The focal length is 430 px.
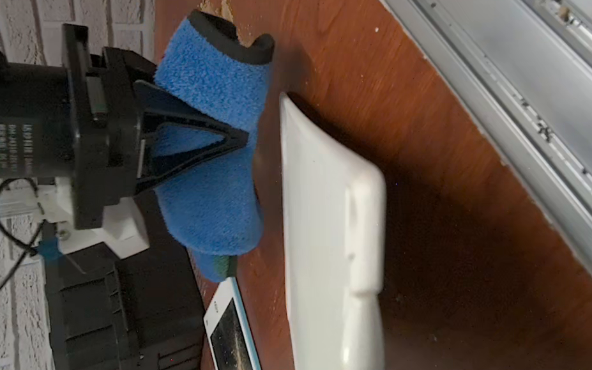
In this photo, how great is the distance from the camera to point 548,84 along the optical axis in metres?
0.125

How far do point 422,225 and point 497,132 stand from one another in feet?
0.191

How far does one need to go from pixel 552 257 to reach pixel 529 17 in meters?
0.075

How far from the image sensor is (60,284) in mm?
595

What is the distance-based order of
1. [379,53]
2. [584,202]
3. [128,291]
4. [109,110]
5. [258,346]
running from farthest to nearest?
[128,291] → [258,346] → [109,110] → [379,53] → [584,202]

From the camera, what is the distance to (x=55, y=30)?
64.8 centimetres

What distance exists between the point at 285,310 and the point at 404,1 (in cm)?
24.8

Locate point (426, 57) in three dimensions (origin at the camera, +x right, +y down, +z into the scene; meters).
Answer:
(0.055, -0.050, 0.172)

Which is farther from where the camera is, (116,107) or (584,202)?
(116,107)

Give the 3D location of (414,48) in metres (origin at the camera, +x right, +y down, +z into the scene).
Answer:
(0.052, -0.055, 0.178)

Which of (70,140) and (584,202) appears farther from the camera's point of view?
(70,140)

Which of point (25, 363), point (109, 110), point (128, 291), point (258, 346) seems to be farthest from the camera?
point (25, 363)

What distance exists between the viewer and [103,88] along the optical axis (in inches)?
9.85

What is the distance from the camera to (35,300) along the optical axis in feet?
2.567

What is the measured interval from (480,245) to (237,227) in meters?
0.188

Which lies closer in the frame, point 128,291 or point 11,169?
point 11,169

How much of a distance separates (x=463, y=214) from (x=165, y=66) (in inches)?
7.67

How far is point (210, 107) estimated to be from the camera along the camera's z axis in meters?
0.277

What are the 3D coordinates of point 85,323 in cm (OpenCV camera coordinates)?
(-24.5, 15.5, 56.9)

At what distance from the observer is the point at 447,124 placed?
168mm

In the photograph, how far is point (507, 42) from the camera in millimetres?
137

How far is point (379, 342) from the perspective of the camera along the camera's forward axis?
82 millimetres
